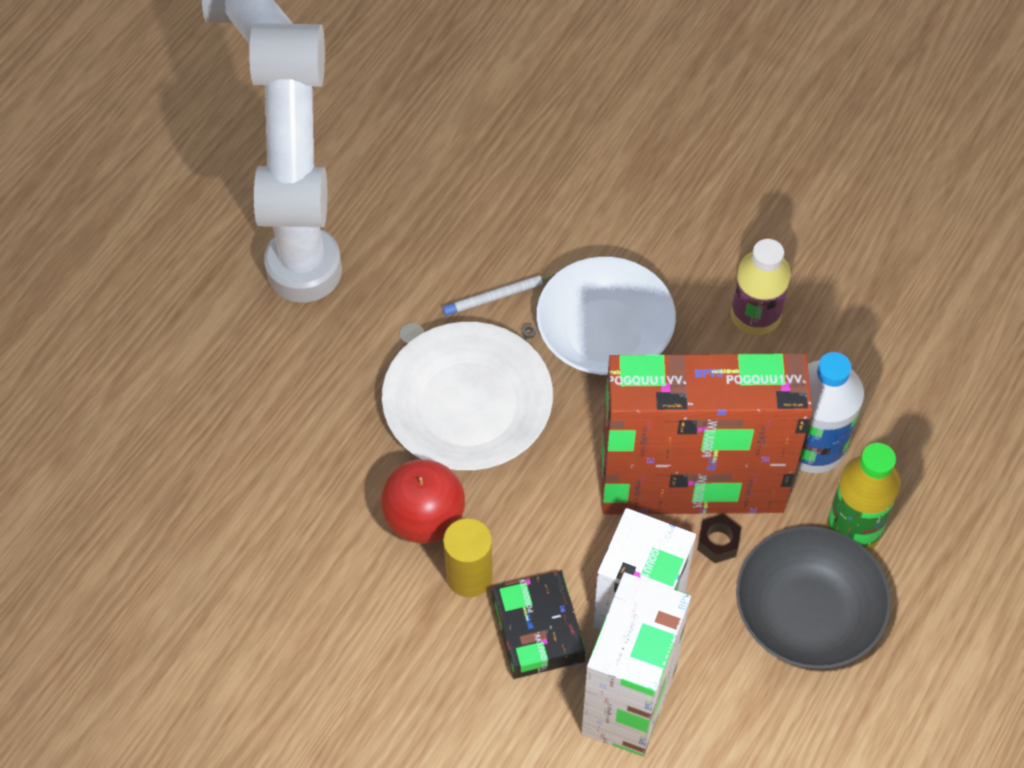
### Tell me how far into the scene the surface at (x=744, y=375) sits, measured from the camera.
1.69 m

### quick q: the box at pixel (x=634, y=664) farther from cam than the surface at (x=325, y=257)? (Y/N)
N

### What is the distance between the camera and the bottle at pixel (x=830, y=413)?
1.78 m

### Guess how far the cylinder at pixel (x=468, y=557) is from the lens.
1.74 m

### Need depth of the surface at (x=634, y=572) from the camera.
1.68 m

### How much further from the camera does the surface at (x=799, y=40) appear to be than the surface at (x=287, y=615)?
0.35 m

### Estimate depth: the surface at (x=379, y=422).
1.90 m

